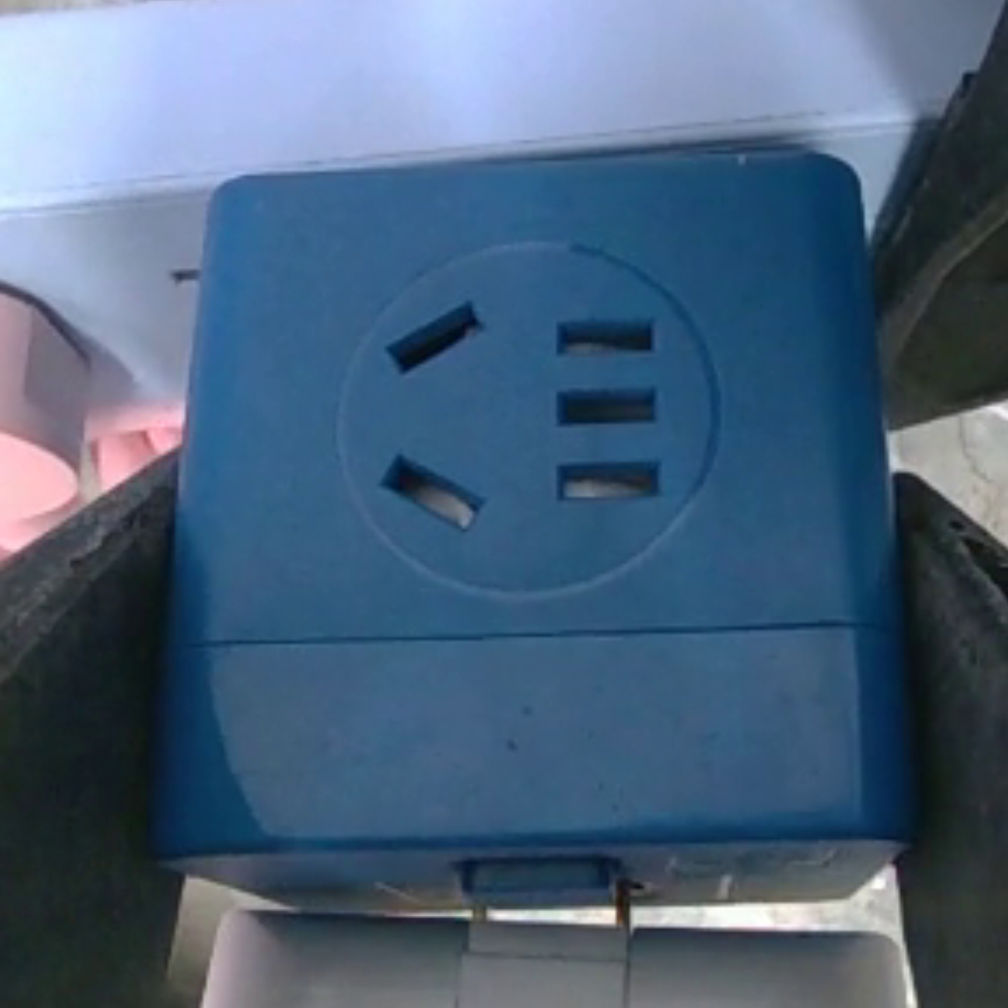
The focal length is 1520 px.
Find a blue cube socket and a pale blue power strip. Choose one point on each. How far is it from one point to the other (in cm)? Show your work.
Blue cube socket: pixel (533, 659), depth ≈ 11.4 cm
Pale blue power strip: pixel (8, 148), depth ≈ 14.7 cm
Gap across the image ≈ 6.8 cm
Depth gap = 14.7 − 11.4 = 3.3 cm
Distance = √(gap across the image² + depth gap²) = √(6.8² + 3.3²) = 7.6 cm
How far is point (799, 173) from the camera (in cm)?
13.1
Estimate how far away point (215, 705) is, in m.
0.115
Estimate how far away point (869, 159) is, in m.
0.148
